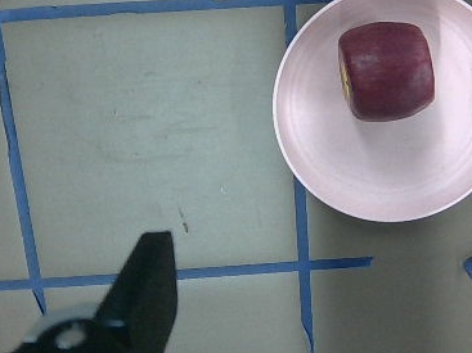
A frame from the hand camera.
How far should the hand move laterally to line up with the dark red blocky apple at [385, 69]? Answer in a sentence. The left/right gap between the gripper fingers and the dark red blocky apple at [385, 69] measures 1.3 in to the right.
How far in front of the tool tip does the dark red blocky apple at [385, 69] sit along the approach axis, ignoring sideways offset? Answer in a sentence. The approach-axis offset between the TCP and the dark red blocky apple at [385, 69] is 10.7 in.
